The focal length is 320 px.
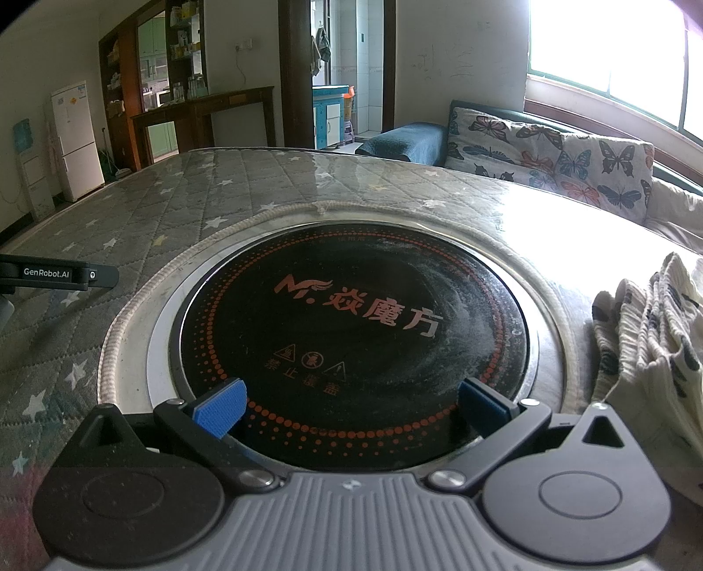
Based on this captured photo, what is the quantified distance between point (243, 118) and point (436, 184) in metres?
2.362

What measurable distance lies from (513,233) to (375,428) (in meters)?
0.261

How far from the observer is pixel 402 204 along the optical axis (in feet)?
1.150

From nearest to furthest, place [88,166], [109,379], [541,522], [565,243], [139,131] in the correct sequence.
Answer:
[541,522] → [109,379] → [565,243] → [139,131] → [88,166]

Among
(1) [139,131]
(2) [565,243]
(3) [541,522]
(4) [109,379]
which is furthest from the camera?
(1) [139,131]

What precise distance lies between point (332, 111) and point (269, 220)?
326.4 cm

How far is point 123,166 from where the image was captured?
3327 mm

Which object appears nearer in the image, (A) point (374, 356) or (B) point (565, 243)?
(A) point (374, 356)

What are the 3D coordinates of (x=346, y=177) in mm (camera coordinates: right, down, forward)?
(-8, -163, 419)

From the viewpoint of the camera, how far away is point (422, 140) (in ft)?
4.109

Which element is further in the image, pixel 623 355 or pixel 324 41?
pixel 324 41

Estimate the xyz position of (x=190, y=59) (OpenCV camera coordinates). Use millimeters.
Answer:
(-1648, -2434, 2360)

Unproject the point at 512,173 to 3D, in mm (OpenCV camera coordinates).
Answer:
(778, -610, 1373)

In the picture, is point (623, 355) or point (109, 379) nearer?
point (623, 355)

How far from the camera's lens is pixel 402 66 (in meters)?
1.610

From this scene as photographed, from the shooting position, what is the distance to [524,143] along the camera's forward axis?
1338 millimetres

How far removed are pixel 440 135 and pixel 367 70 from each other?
295.6 centimetres

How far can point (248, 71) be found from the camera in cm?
199.9

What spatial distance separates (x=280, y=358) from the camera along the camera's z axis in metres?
0.180

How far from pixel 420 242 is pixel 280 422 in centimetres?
19.9

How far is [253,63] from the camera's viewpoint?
76.64 inches

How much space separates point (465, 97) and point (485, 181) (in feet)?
5.105

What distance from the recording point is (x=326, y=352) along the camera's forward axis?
18.4 cm
